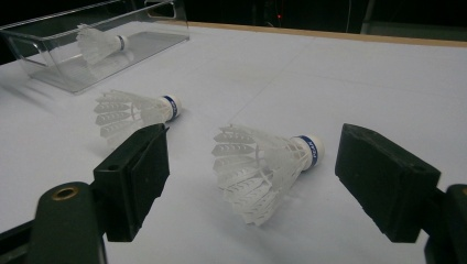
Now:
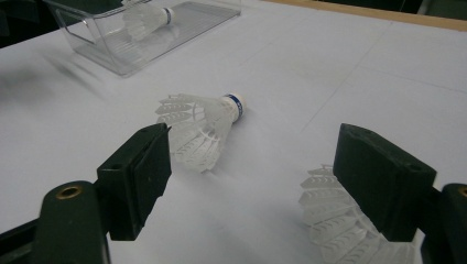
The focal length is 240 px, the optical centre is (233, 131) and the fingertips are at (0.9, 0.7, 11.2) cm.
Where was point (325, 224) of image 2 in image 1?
[237, 186]
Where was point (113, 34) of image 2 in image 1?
[69, 61]
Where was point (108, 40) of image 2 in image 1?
[63, 65]
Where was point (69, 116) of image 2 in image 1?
[18, 129]
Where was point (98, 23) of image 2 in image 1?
[49, 45]
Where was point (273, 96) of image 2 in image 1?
[209, 98]
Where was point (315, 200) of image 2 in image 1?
[227, 167]
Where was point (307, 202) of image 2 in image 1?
[221, 169]
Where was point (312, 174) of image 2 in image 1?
[218, 141]
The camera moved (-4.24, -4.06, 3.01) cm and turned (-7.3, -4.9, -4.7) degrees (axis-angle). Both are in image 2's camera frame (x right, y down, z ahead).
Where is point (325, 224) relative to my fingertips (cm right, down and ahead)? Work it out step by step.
Match in image 1: (237, 186)
Lens distortion: small
With the camera's turn undone = (237, 186) rotated by (7.3, 4.9, 4.7) degrees = (254, 156)
Disparity in x = 254 - 325 = -71 px
Pixels from centre = 254 - 233 = 21 px
Depth = (focal length * move right - pixels from centre * move ahead) / disparity = (240 * (-4.24) - 21 * 3.01) / (-71) = (-1017.6 - 63.21) / (-71) = -1080.81 / (-71) = 15.2 cm
Right of the camera = (x - centre x) * depth / focal length = (325 - 233) * 15.2 / 240 = 5.8 cm
Down from the camera = (y - centre y) * depth / focal length = (224 - 131) * 15.2 / 240 = 5.9 cm
From the fingertips = (right, down, depth) - fingertips = (5.8, 5.9, 15.2) - (0.9, 0.7, 11.2) = (4.9, 5.2, 4.0) cm
Would the fingertips close on that exact spot? no
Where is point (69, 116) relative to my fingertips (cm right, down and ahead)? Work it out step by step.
Match in image 1: (18, 129)
Lens distortion: small
With the camera's turn undone = (18, 129) rotated by (7.3, 4.9, 4.7) degrees = (52, 84)
Disparity in y = 84 - 116 = -32 px
Pixels from centre = 84 - 131 = -47 px
Depth = (focal length * move down - pixels from centre * move ahead) / disparity = (240 * (-4.06) - (-47) * 3.01) / (-32) = (-974.4 - (-141.47)) / (-32) = -832.93 / (-32) = 26.0 cm
Right of the camera = (x - centre x) * depth / focal length = (69 - 233) * 26.0 / 240 = -17.8 cm
Down from the camera = (y - centre y) * depth / focal length = (116 - 131) * 26.0 / 240 = -1.6 cm
From the fingertips = (right, down, depth) - fingertips = (-17.8, -1.6, 26.0) - (0.9, 0.7, 11.2) = (-18.7, -2.3, 14.8) cm
Would the fingertips close on that exact spot? no
